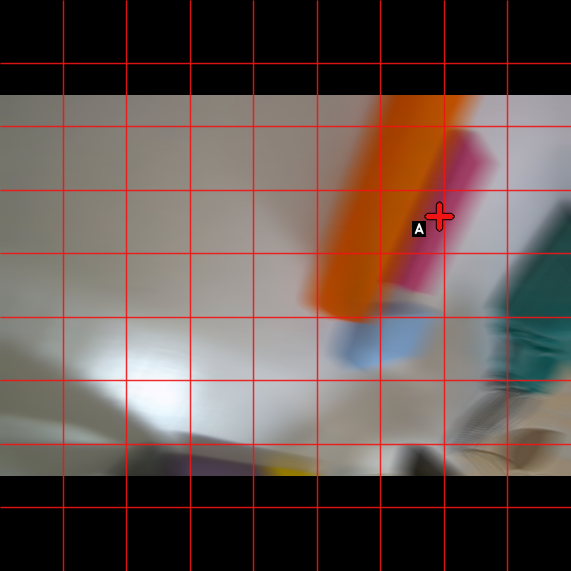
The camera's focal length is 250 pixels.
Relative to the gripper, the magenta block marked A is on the right.
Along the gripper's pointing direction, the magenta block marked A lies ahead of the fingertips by 5.3 cm.
